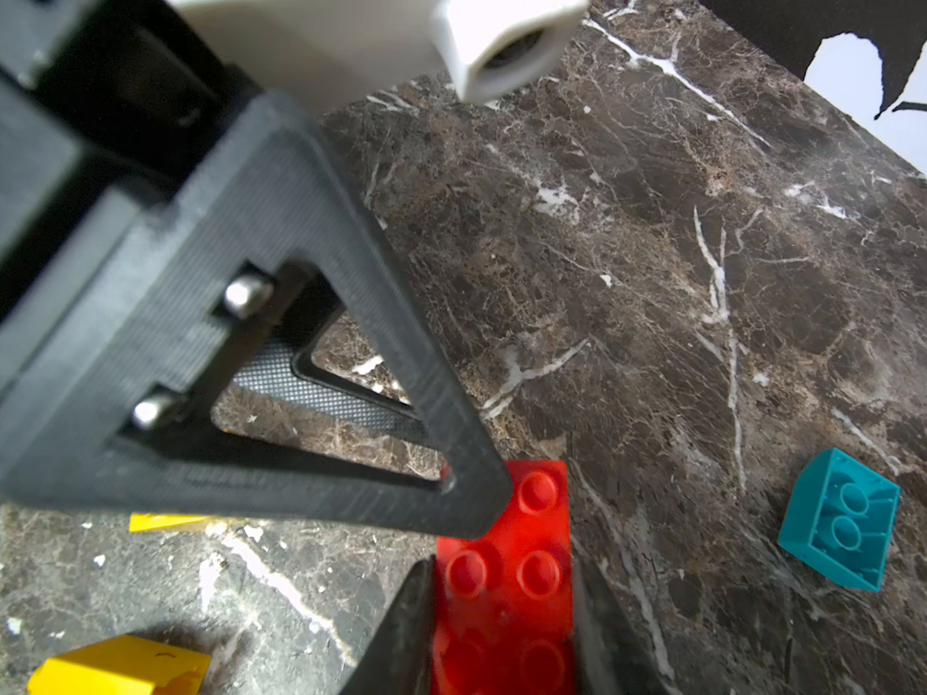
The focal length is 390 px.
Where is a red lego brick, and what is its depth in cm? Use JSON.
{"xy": [504, 575], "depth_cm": 8.5}
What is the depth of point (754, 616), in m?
0.180
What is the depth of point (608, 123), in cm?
28.4
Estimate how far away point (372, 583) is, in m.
0.174
